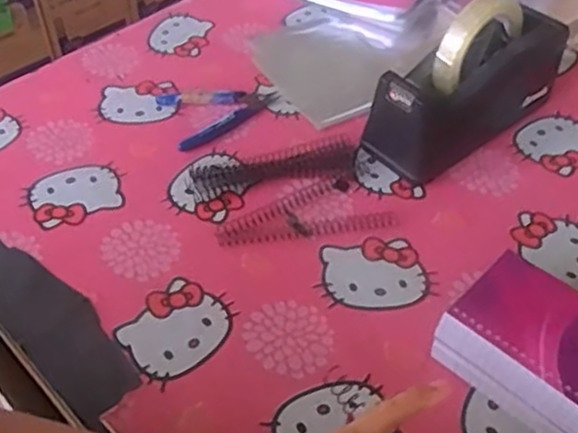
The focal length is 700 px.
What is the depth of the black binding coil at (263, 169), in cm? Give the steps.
Endpoints: (192, 184), (355, 154)
Physical size ~ 15.2 cm
Apparent size = sqrt((355 - 192)**2 + (184 - 154)**2) = 166 px
Depth = focal length * physical size / apparent size = 700 * 15.2 / 166 = 64.1 cm
